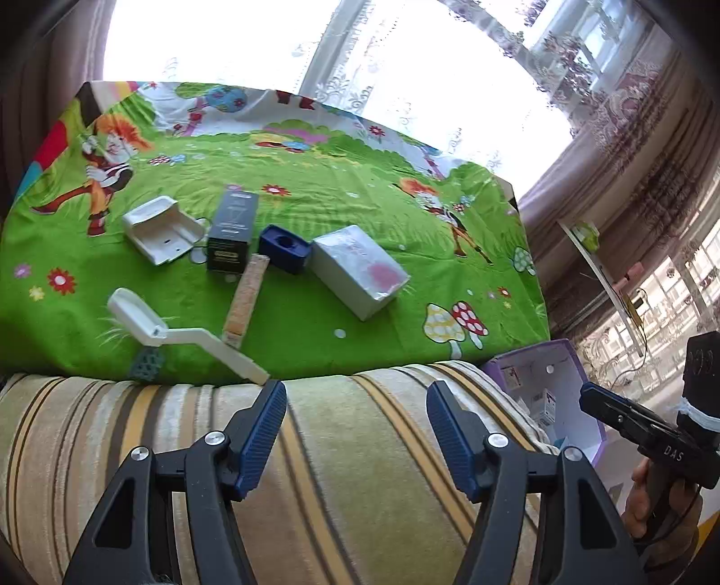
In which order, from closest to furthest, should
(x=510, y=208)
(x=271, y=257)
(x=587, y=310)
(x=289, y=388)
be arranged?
(x=289, y=388), (x=271, y=257), (x=510, y=208), (x=587, y=310)

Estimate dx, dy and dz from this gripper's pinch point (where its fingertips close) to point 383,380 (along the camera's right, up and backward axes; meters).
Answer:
(0.022, -0.018, -0.078)

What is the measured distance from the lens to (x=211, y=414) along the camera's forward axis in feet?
0.440

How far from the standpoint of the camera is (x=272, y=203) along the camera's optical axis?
32.7 cm

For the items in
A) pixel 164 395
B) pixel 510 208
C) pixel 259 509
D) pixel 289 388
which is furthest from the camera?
pixel 510 208

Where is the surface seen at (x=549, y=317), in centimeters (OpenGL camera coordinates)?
(128.1, -3.8, -150.9)

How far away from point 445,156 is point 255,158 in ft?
1.784

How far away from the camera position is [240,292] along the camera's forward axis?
0.198 meters

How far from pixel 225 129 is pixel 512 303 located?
63.7 centimetres

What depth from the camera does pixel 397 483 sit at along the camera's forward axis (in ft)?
0.397

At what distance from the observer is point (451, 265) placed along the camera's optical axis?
0.402 metres

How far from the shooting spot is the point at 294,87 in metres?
0.556

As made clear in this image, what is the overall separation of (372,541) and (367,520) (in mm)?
11

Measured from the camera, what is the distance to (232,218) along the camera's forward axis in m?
0.226

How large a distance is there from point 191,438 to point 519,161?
4.047 feet

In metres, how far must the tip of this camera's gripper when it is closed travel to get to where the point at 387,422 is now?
0.046

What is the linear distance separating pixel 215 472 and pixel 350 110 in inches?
31.45

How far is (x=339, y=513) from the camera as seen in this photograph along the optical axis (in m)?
0.102

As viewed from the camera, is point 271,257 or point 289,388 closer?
point 289,388

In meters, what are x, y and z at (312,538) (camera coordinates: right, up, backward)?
(-0.018, -0.097, -0.089)

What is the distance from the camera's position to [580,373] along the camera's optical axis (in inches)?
16.56

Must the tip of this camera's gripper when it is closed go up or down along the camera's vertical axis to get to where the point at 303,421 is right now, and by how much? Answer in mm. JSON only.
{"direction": "down", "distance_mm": 28}

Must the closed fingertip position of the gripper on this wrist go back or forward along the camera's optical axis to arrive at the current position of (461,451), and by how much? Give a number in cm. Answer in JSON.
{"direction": "back", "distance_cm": 5.7}

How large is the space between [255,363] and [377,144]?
2.061ft

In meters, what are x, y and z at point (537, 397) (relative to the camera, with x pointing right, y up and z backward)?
(0.372, -0.176, -0.460)

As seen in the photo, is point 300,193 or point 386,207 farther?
point 386,207

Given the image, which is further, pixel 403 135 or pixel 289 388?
pixel 403 135
